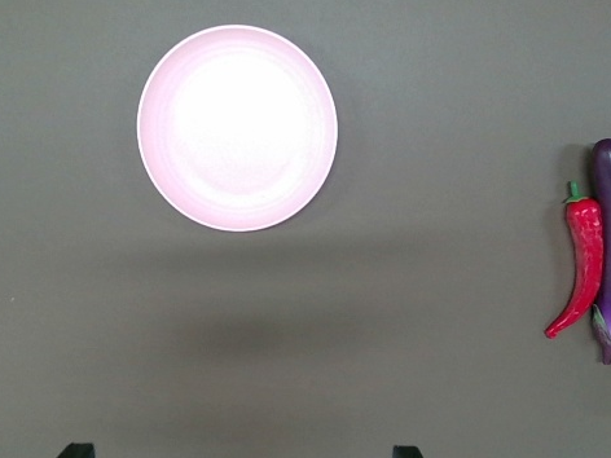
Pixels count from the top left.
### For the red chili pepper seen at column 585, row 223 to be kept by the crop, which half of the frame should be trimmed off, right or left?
left

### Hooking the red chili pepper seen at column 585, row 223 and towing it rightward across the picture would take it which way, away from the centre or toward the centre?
away from the centre

